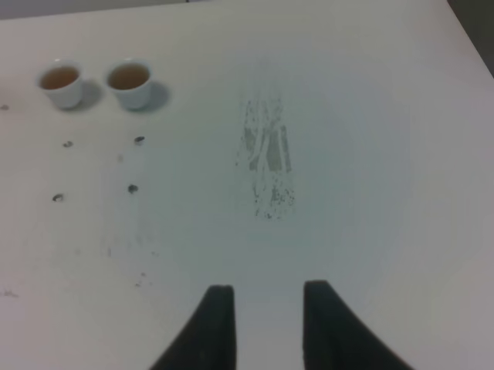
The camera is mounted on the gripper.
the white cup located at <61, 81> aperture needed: 4.8 cm
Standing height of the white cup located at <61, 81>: 4.1 cm
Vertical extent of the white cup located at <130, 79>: 4.0 cm
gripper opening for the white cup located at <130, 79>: 4.8 cm
